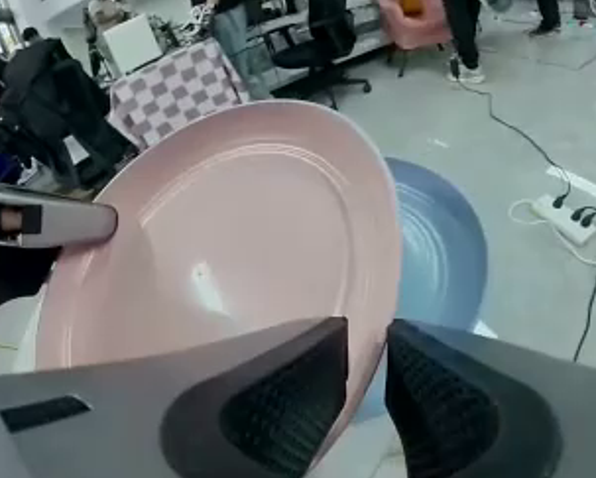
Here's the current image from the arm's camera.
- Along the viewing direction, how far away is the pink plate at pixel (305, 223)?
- 0.16 m
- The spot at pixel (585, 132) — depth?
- 0.97 m
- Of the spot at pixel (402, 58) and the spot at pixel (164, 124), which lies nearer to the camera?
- the spot at pixel (164, 124)
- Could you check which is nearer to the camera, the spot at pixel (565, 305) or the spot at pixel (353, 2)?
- the spot at pixel (565, 305)
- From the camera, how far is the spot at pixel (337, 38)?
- 1.67 m
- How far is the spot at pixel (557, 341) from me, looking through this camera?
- 0.62 m
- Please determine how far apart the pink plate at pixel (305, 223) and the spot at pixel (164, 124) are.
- 1.68 m
